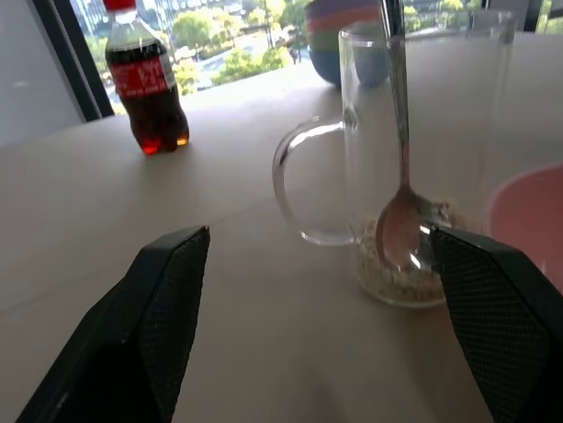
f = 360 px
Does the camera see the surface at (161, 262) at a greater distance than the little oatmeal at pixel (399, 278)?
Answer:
no
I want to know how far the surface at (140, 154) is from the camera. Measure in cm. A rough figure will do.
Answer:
41 cm
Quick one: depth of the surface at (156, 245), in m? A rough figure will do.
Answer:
0.08 m
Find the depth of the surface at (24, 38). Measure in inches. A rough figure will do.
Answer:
31 in
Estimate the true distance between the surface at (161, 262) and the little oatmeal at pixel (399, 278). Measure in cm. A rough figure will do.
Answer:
11 cm
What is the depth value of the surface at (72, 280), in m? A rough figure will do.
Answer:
0.22 m
